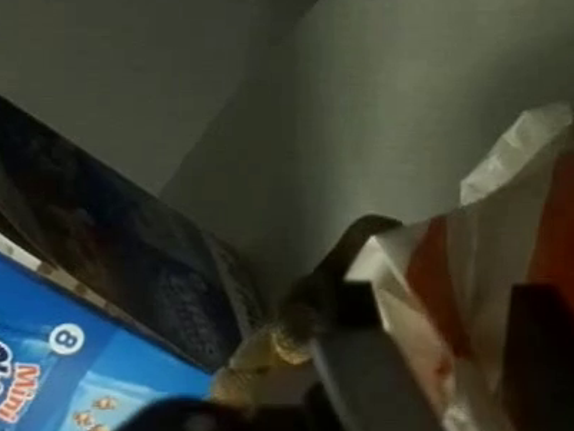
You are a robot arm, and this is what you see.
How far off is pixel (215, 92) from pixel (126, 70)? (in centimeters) about 12.3 cm
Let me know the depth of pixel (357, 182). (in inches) about 22.9 in
